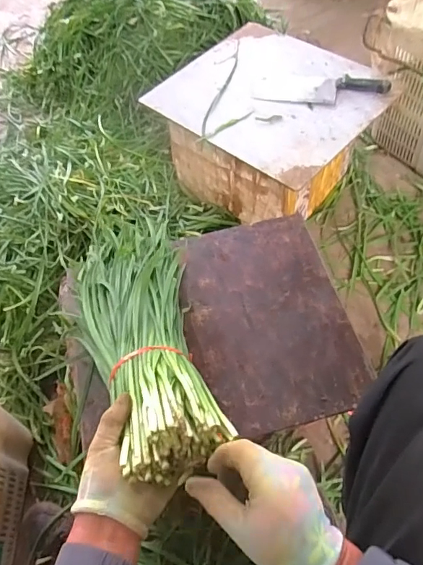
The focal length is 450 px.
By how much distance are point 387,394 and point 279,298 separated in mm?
285

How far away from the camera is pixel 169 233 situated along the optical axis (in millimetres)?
1143

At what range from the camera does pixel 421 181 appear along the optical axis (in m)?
1.180

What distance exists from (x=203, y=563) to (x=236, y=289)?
1.448 ft

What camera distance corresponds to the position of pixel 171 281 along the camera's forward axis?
2.375ft

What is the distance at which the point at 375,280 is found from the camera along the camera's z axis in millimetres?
1048

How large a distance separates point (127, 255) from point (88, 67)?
942 millimetres

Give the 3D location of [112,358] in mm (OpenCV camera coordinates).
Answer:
(-122, 93, 548)

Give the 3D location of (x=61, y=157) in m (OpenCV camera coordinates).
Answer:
(-0.411, -0.343, 1.223)

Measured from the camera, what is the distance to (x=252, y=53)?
1.062 meters

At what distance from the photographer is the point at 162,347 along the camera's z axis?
54.8 cm

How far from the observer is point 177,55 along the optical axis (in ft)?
4.386

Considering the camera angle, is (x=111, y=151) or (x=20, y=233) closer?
(x=20, y=233)

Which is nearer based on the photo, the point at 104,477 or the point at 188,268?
the point at 104,477

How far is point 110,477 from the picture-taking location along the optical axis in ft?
1.427

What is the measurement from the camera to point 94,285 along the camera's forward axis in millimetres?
684

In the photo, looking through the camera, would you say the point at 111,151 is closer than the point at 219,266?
No

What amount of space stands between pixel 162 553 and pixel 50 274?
61.6cm

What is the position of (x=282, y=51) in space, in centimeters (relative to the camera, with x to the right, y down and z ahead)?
(16.9, -55.0, 106.3)

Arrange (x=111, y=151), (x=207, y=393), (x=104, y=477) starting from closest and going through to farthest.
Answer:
(x=104, y=477)
(x=207, y=393)
(x=111, y=151)

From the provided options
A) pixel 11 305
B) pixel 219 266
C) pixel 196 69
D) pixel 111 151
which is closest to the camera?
pixel 219 266

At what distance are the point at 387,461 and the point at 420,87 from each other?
857 mm

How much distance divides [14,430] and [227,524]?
594mm
